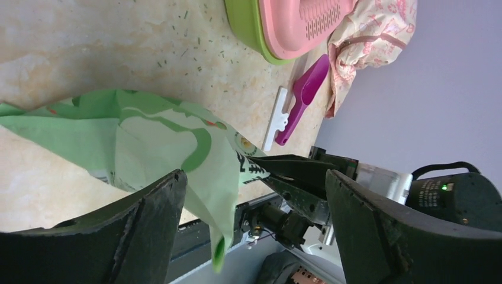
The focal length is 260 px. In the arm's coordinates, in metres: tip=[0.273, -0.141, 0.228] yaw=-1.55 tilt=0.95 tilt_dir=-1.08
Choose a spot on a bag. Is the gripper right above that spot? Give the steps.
Bag: at (178, 142)
Spot straight below the gripper: (174, 137)
Gap right in the picture: about 0.000 m
Gap up in the picture: about -0.004 m
Picture right, in the arm's axes = (cos(yaw), sin(yaw)) = (cos(-1.55), sin(-1.55)) = (0.021, -1.000)
Picture up, in the arm's axes = (-sin(yaw), cos(yaw)) = (1.000, 0.021)
Move = gap right * picture right + gap up * picture up = 0.000 * (0.021, -1.000) + (-0.004) * (1.000, 0.021) = (-0.004, 0.000) m
Target = tip + move = (0.273, -0.141) + (-0.004, 0.000) = (0.269, -0.141) m
Distance to move = sqrt((-0.004)^2 + 0.000^2) = 0.004 m
Lined up (within 0.02 m)? 0.004 < 0.02, so yes
